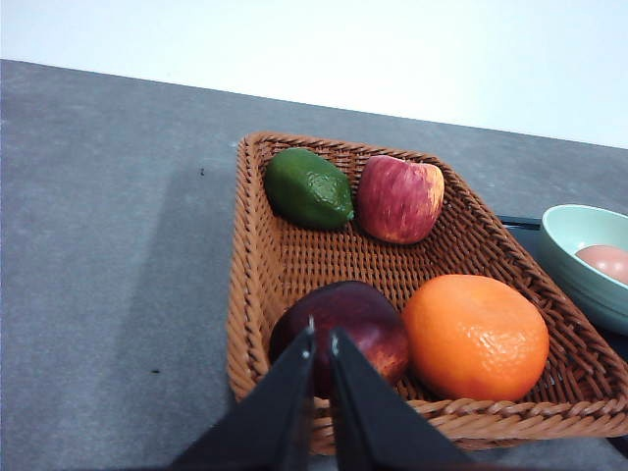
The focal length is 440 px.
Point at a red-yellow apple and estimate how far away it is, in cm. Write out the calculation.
Position in the image: (400, 197)
Endpoints: (356, 192), (441, 209)
Size in the image = √((441 - 356)² + (209 - 192)²) = 87 px
True size ≈ 6.9 cm
Depth = focal length · true size / size in the image = 440 · 6.9 / 87 = 34.9 cm
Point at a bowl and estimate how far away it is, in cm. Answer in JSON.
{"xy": [579, 273], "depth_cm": 31.8}
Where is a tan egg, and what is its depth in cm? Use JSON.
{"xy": [604, 263], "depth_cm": 38.8}
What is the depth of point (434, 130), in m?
0.731
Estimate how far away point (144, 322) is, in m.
0.272
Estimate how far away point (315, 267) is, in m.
0.332
